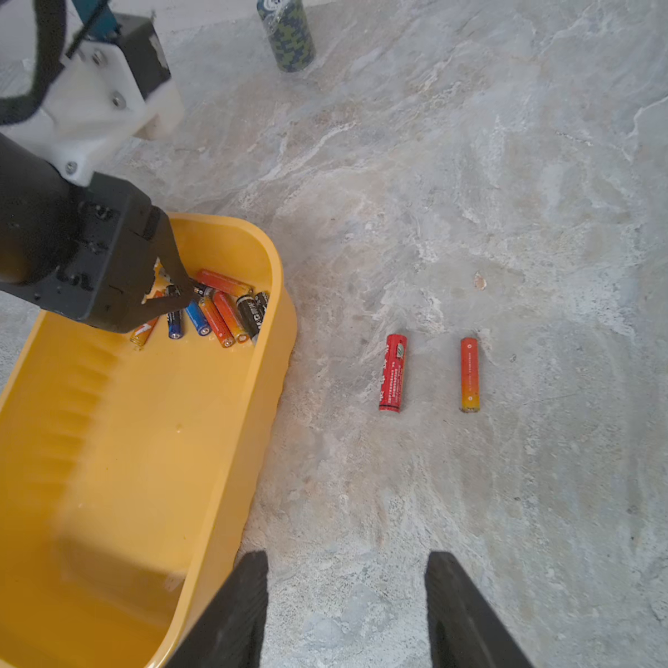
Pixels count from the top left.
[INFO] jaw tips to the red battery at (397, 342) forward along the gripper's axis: 16.1 centimeters
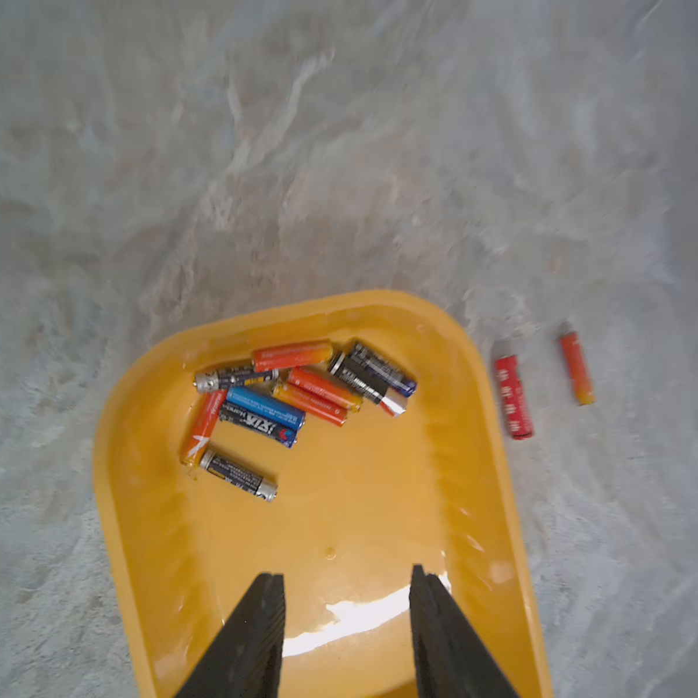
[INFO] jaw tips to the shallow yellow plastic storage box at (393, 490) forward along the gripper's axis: 10.6 centimeters
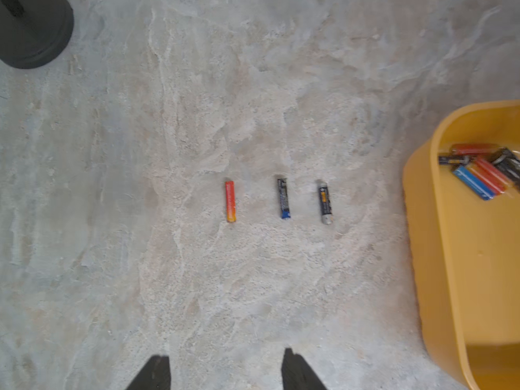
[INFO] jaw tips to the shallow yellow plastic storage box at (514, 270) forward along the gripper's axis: 14.7 centimeters
